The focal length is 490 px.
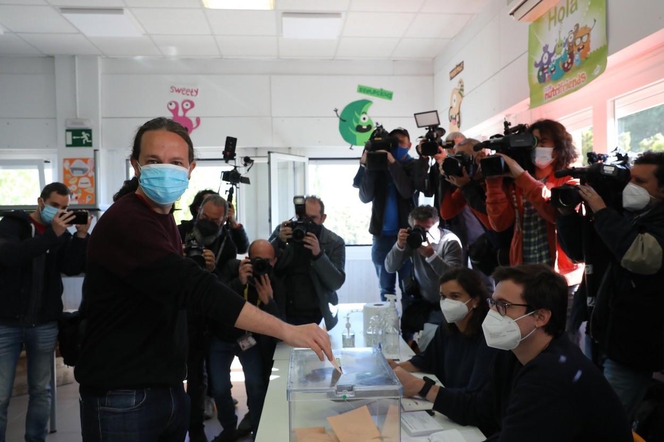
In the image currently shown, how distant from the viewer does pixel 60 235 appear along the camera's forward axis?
103 inches

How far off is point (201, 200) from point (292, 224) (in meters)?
0.86

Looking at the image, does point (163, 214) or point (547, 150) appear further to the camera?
point (547, 150)

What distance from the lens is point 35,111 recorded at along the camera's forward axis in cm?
569

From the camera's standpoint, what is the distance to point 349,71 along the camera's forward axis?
5.95m

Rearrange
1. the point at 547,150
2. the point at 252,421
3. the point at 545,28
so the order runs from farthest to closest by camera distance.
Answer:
the point at 545,28 → the point at 252,421 → the point at 547,150

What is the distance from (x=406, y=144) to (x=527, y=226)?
1393mm

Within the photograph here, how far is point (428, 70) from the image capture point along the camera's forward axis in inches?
238

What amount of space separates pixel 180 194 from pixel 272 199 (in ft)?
13.8

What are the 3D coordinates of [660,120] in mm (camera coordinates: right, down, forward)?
(1846, -565, 2750)

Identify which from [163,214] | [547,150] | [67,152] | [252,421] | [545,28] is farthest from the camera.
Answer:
[67,152]

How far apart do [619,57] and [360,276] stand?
387cm

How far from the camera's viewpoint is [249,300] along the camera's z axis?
9.24 ft

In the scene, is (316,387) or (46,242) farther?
(46,242)

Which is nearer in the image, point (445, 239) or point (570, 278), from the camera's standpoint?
point (570, 278)

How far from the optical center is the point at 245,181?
12.8 ft

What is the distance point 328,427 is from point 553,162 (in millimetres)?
1690

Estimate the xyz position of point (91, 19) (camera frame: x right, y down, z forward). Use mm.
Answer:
(-2256, -1890, 4586)

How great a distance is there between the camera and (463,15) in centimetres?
466

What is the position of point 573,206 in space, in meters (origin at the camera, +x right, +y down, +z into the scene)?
(1.01, -0.06, 2.04)

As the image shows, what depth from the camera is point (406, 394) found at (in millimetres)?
1728

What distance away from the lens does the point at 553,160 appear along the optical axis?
234 cm

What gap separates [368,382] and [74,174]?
5.37 m
